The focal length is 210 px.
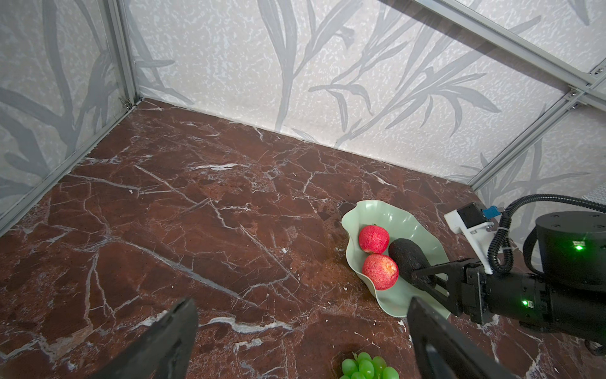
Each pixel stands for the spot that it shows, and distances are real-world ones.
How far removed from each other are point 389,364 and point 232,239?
0.302 metres

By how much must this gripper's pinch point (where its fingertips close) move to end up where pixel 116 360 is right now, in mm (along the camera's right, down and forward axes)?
(-53, -4, -32)

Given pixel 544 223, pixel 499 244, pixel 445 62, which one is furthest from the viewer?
pixel 445 62

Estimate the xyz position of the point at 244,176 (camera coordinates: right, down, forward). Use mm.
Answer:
(-129, -27, 473)

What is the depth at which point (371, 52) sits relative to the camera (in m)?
0.546

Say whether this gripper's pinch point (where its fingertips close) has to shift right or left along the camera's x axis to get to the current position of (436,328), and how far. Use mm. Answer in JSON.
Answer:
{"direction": "right", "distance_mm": 47}

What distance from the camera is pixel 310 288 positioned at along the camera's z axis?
35.3 centimetres

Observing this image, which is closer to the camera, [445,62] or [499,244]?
[499,244]

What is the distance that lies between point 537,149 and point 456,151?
0.760 feet

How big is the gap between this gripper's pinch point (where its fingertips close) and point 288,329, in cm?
25.0

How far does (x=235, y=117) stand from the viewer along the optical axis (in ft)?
2.073

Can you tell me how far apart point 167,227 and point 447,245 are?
0.627 meters

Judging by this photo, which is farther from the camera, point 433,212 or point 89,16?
point 433,212

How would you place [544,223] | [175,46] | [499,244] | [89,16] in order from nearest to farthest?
[544,223]
[499,244]
[89,16]
[175,46]

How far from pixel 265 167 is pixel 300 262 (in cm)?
23.4

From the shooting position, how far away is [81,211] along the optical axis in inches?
12.54

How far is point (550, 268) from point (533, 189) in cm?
67.9

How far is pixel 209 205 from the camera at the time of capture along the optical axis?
1.293 feet

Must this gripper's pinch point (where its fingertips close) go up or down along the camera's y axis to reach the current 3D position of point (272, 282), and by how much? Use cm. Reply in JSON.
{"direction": "down", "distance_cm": 8.9}

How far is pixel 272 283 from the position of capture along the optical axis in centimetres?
33.9

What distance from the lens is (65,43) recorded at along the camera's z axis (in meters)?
0.376

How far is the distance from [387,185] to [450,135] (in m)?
0.310

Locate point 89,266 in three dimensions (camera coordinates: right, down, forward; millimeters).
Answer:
(-278, 95, 277)

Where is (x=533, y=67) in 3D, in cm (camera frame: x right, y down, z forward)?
(65.0, -32.0, 59.4)

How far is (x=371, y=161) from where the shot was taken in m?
0.699

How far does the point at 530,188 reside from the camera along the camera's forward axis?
0.703 meters

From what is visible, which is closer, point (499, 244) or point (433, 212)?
point (499, 244)
